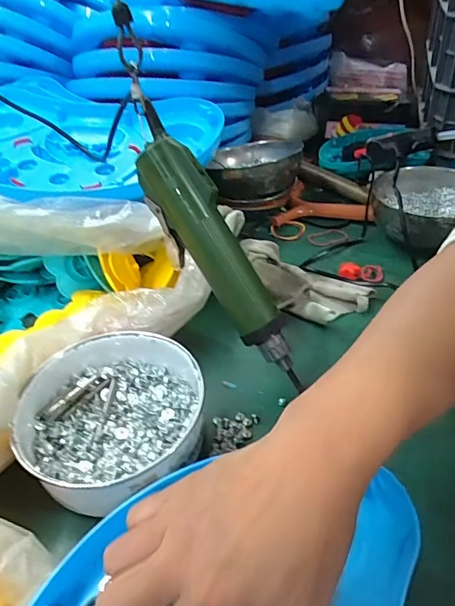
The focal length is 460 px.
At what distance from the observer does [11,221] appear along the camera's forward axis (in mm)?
425

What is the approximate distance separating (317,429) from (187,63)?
0.523 meters

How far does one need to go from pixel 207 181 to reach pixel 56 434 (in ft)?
0.775

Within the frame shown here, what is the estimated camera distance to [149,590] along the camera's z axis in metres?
0.211

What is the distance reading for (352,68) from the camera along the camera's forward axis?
78.4 cm

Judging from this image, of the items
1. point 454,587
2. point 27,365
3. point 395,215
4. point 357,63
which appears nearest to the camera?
point 454,587

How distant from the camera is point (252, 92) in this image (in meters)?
0.658

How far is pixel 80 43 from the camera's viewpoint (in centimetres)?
65.6

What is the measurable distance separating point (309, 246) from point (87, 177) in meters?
0.280

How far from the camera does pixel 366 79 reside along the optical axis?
753 millimetres

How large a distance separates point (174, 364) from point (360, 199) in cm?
39.6

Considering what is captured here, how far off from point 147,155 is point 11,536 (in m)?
0.283

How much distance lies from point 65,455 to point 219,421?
12.3 centimetres

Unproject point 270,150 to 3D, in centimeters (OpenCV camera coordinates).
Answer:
(6.2, -22.0, 65.9)

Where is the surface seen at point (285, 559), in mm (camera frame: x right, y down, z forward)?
(25, 112, 199)

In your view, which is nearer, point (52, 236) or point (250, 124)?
point (52, 236)

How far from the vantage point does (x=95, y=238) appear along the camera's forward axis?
1.457ft

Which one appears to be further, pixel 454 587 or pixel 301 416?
pixel 454 587

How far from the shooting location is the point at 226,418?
38.5 centimetres

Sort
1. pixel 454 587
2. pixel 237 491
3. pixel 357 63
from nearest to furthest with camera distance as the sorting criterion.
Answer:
pixel 237 491, pixel 454 587, pixel 357 63

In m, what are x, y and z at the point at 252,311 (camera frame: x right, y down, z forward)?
(0.021, 0.007, 0.387)

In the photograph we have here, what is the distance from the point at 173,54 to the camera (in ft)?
1.876

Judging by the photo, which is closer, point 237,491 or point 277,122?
point 237,491
